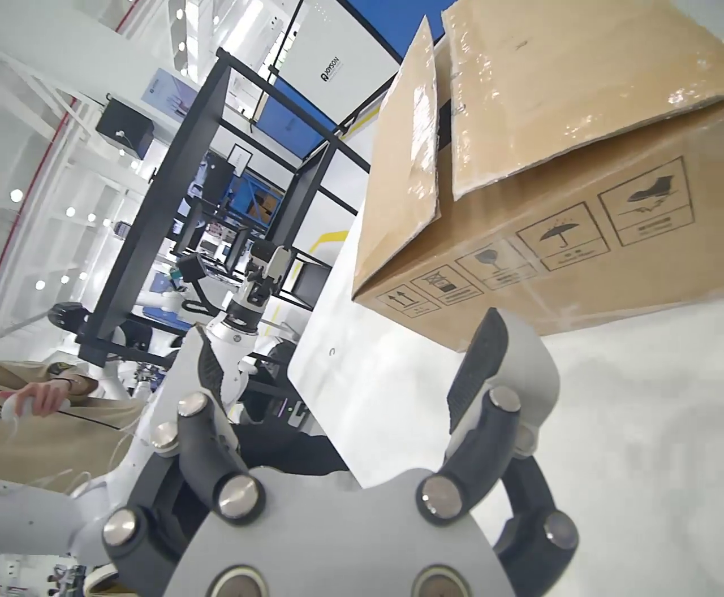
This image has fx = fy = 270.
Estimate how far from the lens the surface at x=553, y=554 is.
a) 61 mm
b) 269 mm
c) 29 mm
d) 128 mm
a) 61 mm
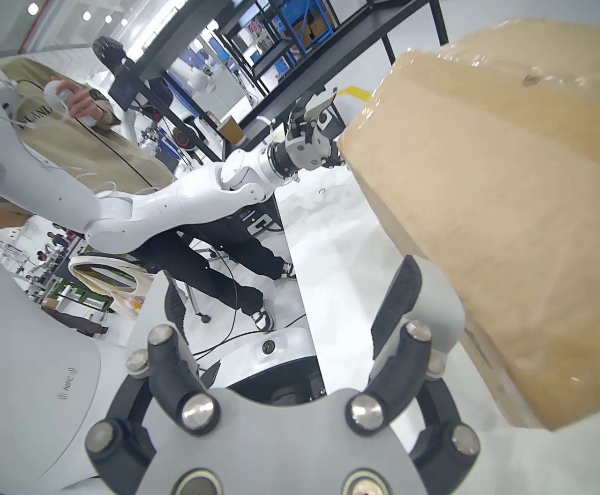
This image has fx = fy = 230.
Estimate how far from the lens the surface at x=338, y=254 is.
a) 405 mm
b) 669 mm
a) 405 mm
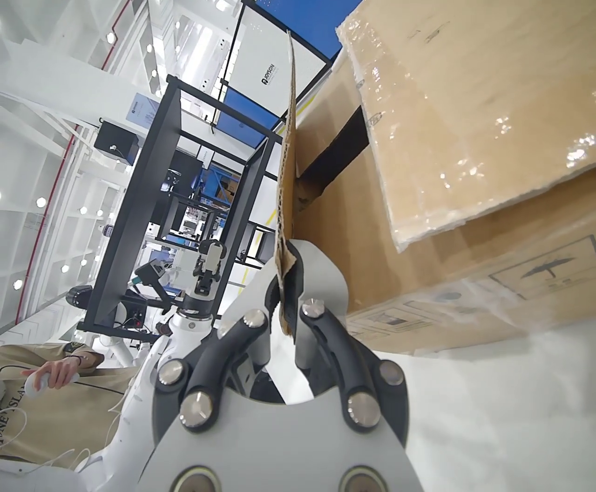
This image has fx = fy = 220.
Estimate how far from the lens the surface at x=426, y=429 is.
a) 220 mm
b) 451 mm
a) 220 mm
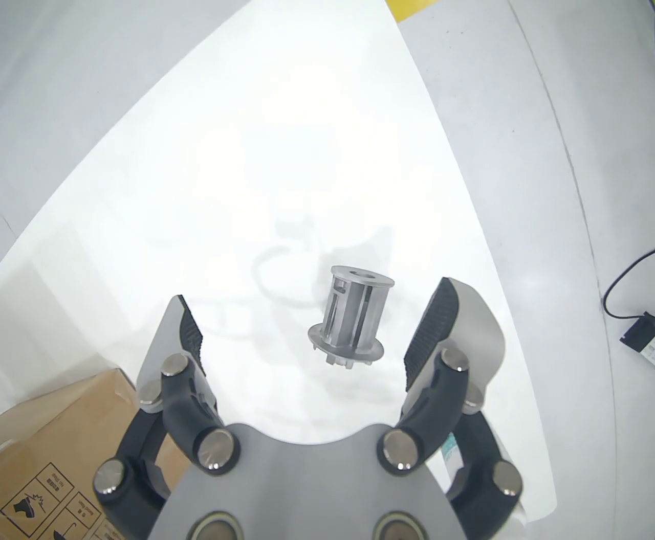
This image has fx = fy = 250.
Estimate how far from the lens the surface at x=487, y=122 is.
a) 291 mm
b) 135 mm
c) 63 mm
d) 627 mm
d) 627 mm
